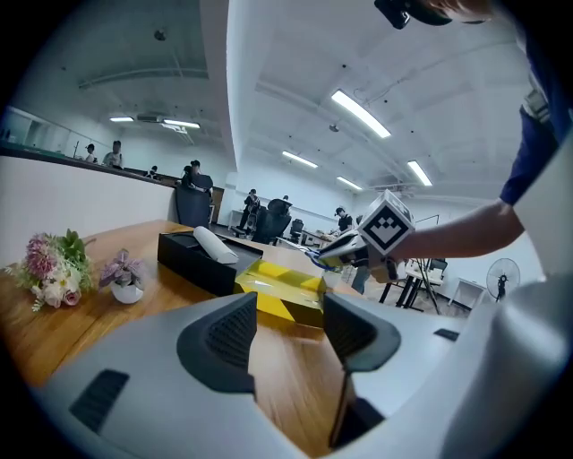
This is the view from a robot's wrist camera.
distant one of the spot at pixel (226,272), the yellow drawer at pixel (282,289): the yellow drawer at pixel (282,289)
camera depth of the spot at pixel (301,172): 4.96m
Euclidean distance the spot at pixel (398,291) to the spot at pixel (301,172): 4.90m
